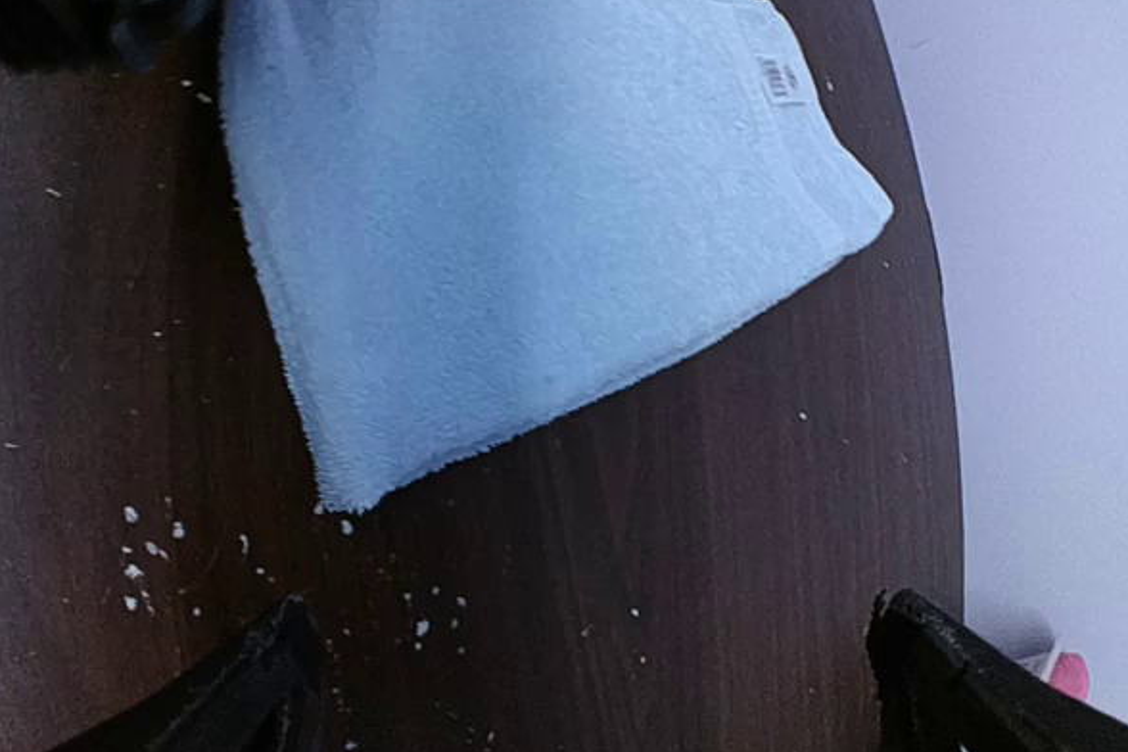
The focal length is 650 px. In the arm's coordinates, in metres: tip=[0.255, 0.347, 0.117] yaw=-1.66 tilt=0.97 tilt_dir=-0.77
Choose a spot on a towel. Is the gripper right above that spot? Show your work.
Towel: pixel (530, 173)
Spot straight below the gripper: (353, 566)
Offset right in the image ~ 0.052 m
Offset up in the image ~ 0.132 m
Image right, in the arm's axes = (cos(yaw), sin(yaw)) = (cos(-1.66), sin(-1.66)) = (-0.089, -0.996)
Image up, in the arm's axes = (-sin(yaw), cos(yaw)) = (0.996, -0.089)
Move = offset right * image right + offset up * image up = 0.052 * (-0.089, -0.996) + 0.132 * (0.996, -0.089) = (0.127, -0.064) m
Goal = tip + move = (0.255, 0.347) + (0.127, -0.064) = (0.382, 0.283) m
Distance to move = sqrt(0.127**2 + (-0.064)**2) = 0.142 m
Lined up (within 0.02 m)? 0.142 >= 0.02, so no
